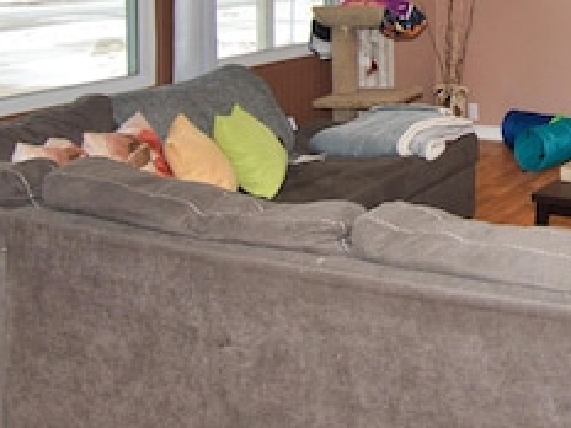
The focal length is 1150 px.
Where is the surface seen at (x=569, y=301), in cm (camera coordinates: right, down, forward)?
(52, 16, 210)

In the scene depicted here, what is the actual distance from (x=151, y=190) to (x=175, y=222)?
0.47ft

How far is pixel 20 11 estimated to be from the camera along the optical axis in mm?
5064

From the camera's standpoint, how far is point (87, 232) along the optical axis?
107 inches

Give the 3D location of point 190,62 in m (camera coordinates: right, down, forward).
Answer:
(-0.44, -0.71, 5.50)

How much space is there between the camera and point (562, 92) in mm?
7403

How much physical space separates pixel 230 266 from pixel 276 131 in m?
2.72

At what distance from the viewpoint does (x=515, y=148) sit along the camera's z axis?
6909mm

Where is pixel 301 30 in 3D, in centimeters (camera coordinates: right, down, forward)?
(9, -107, 676)

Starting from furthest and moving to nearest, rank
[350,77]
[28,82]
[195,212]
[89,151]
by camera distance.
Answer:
1. [350,77]
2. [28,82]
3. [89,151]
4. [195,212]

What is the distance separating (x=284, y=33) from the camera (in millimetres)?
6615

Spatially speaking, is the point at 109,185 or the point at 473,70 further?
the point at 473,70

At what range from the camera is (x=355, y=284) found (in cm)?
231

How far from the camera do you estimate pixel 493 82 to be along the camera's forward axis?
7.68m

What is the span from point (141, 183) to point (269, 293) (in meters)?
0.53

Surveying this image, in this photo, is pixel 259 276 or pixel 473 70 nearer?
pixel 259 276

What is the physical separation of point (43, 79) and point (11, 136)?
118 cm

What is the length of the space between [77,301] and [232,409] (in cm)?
47

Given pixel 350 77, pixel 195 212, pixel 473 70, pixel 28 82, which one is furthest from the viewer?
pixel 473 70

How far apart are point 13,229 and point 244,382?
2.39 feet

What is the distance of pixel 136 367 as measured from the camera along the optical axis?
105 inches

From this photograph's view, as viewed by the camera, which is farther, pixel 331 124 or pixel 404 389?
pixel 331 124

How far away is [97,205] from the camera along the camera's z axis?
9.14 feet
